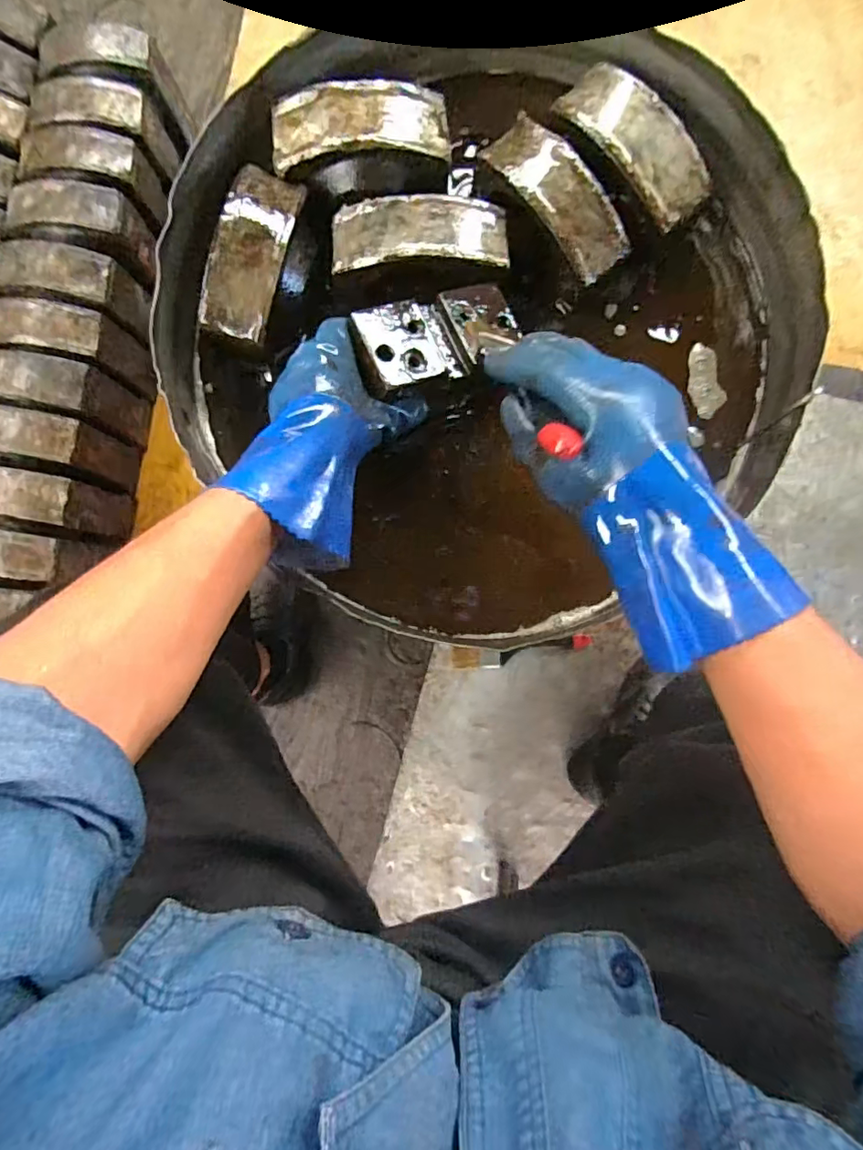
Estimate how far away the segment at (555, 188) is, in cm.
48.1
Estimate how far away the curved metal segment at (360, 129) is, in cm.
48.2
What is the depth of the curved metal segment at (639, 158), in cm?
47.8
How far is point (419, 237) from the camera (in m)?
0.46
